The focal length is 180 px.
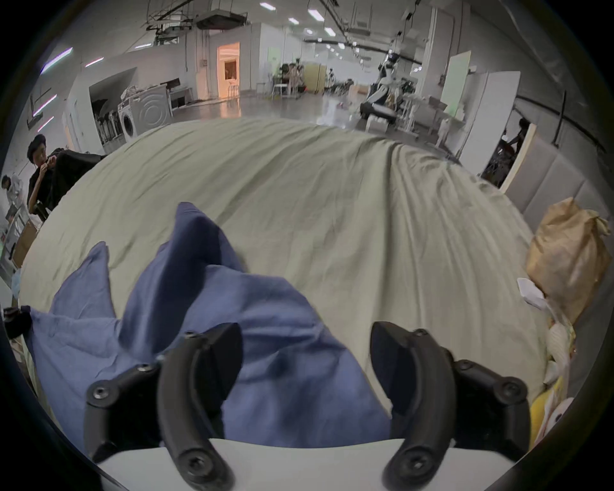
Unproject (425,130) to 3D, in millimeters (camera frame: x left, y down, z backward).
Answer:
(-2807, -2729, -3137)

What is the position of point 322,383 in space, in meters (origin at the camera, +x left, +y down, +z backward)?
(-0.012, 0.103, -0.111)

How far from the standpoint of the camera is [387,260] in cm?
19.5

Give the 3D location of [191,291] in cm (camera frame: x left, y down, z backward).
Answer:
(10.1, 4.0, -13.5)

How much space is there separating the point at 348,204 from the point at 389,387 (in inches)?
8.97

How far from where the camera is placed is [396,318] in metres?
0.153

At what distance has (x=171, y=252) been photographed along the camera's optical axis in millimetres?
128

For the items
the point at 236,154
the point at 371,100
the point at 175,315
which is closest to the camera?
the point at 175,315

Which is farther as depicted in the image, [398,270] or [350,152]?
[350,152]

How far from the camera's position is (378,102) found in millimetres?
2561

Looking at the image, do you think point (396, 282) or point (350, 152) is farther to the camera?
point (350, 152)

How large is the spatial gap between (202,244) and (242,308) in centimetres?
7.5

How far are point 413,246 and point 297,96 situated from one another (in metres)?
5.956

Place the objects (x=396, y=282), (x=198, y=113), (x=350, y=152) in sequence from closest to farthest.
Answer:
(x=396, y=282)
(x=350, y=152)
(x=198, y=113)

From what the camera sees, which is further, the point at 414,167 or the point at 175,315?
the point at 414,167

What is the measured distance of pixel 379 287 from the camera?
17.3 cm

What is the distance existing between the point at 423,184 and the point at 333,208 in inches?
9.74

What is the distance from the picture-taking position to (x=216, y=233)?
170mm

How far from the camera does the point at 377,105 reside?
98.20 inches

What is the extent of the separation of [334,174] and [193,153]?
13.64 inches

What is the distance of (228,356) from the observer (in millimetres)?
81

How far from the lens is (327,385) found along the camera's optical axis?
0.363 ft

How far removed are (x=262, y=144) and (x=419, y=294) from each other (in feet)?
1.400
